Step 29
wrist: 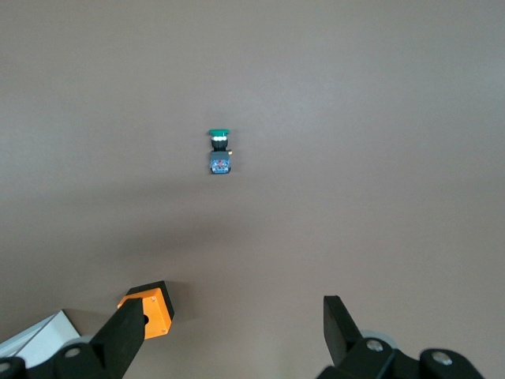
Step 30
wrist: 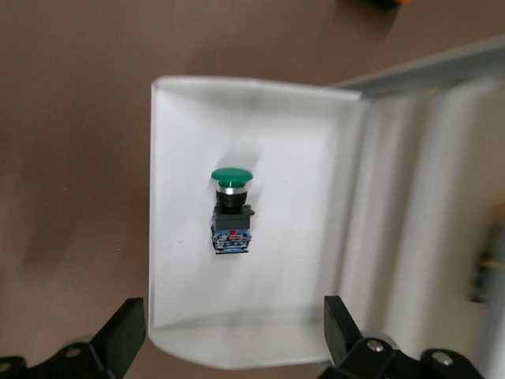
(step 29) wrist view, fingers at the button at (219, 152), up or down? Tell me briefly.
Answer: In the picture, up.
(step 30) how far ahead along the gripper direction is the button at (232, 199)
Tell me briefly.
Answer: Around 12.1 centimeters to go.
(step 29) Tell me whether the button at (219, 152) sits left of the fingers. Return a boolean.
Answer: true
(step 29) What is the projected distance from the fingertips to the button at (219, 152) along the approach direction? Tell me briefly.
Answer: Approximately 38.8 centimeters.
